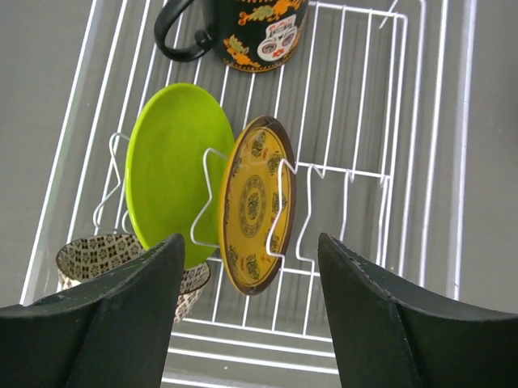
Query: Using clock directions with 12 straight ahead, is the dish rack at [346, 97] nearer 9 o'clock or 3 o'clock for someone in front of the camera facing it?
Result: 9 o'clock.
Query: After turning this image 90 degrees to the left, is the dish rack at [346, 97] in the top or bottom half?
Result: Top.
